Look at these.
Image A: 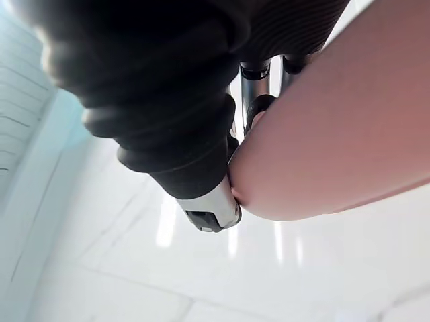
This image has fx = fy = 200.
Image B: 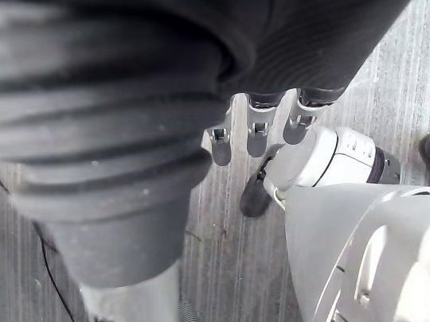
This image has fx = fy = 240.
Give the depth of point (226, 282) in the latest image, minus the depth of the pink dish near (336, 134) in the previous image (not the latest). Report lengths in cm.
58.5 cm
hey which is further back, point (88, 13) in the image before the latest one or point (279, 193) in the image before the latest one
point (279, 193) in the image before the latest one
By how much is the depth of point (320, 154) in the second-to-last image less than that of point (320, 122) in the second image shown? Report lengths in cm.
51.6 cm
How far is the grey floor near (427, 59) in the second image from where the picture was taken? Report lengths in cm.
55.9 cm
